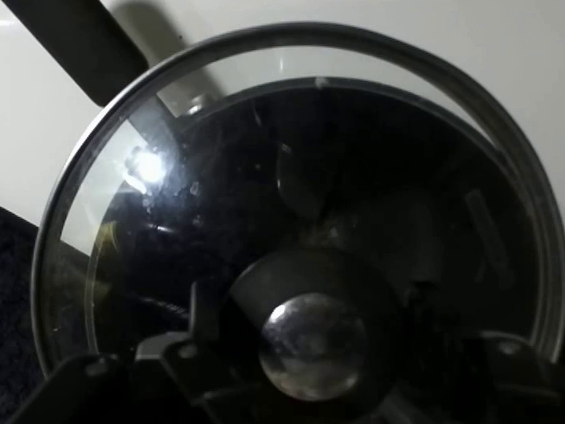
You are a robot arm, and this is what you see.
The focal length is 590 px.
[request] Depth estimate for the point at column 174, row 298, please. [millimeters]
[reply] 204 mm.
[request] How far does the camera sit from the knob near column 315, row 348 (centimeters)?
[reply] 15.8 cm.
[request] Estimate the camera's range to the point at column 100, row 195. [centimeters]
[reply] 20.4 cm.
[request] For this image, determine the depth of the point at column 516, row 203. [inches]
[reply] 8.7 in.
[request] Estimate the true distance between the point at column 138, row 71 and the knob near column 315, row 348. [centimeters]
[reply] 12.6 cm.
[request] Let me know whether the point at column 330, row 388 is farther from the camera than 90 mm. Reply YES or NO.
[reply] YES.
